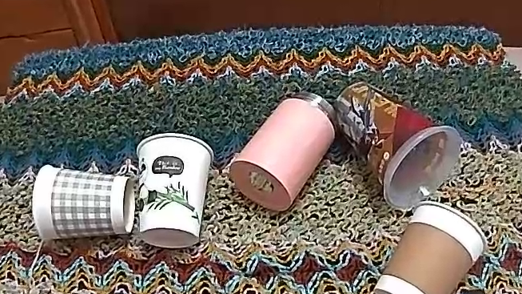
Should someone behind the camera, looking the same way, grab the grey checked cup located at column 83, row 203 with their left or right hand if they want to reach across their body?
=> Right
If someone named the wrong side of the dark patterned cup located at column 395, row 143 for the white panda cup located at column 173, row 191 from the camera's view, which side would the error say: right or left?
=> Right
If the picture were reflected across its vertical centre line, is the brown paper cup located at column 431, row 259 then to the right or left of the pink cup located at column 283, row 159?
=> Left
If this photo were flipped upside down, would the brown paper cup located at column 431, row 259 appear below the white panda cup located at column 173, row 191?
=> No
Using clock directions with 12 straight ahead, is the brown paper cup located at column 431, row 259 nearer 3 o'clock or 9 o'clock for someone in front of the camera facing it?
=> 9 o'clock
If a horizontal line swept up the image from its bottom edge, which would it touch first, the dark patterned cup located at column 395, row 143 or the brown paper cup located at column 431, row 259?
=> The brown paper cup
